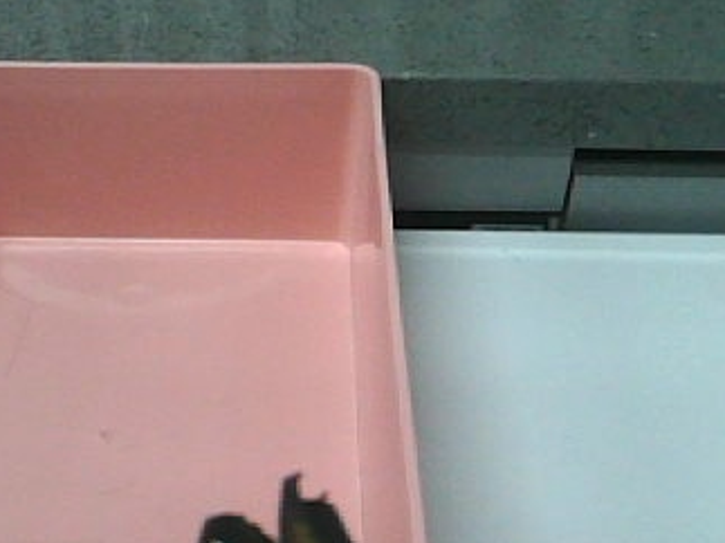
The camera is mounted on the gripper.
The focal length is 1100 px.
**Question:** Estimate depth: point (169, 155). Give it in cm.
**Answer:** 55.7 cm

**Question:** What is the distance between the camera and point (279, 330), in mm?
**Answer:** 534 mm

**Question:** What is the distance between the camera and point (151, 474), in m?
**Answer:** 0.456 m

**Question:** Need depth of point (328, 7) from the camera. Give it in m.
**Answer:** 0.613 m

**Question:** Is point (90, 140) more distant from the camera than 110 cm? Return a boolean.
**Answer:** False

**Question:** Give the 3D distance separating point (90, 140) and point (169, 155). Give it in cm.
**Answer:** 4.0 cm

